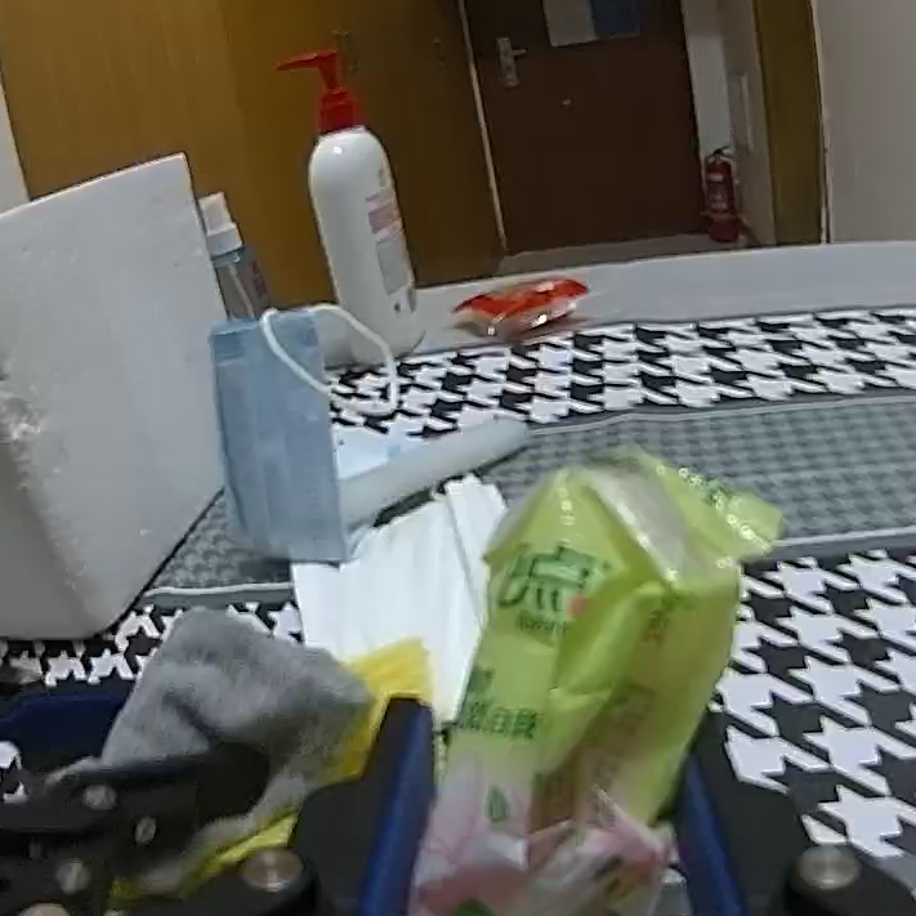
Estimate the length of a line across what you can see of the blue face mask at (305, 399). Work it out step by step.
Real span ≈ 9.3 cm
Edges: (297, 308), (321, 562)
Apparent span = √((321 - 297)² + (562 - 308)²) = 255 px
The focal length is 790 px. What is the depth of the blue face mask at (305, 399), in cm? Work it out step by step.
Depth = focal length · real span / apparent span = 790 · 9.3 / 255 = 28.8 cm
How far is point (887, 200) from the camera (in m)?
1.481
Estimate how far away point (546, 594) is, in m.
0.098
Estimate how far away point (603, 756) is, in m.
0.097
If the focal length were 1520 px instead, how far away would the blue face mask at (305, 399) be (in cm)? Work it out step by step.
Depth = focal length · real span / apparent span = 1520 · 9.3 / 255 = 55.4 cm
